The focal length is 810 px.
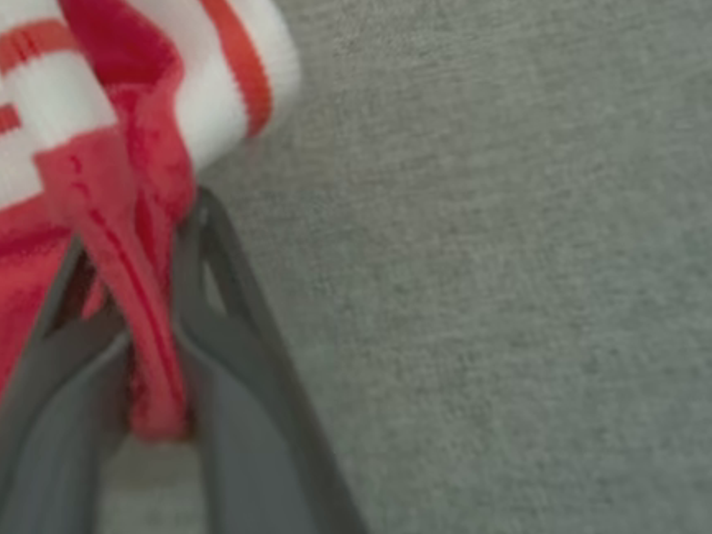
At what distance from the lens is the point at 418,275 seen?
0.462ft

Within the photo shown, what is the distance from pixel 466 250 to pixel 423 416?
2.8 centimetres

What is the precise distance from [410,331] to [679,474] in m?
0.039

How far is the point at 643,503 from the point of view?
0.128m

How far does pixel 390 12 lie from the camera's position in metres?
0.162

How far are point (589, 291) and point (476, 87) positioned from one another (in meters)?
0.041

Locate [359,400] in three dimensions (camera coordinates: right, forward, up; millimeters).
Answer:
(0, 134, -20)

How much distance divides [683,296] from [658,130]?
0.029 meters

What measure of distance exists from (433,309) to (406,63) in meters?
0.048

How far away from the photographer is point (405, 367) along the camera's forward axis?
0.135m

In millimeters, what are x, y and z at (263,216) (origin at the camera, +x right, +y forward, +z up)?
(-16, 147, 9)

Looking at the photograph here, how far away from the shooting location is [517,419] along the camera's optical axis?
0.433ft

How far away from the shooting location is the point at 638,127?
5.86 inches

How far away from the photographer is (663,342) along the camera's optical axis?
0.135 metres

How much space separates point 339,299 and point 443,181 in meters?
0.027

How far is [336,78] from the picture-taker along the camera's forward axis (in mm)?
157

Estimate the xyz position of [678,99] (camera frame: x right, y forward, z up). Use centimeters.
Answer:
(5.2, 15.0, 2.8)

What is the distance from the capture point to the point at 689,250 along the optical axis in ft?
0.459
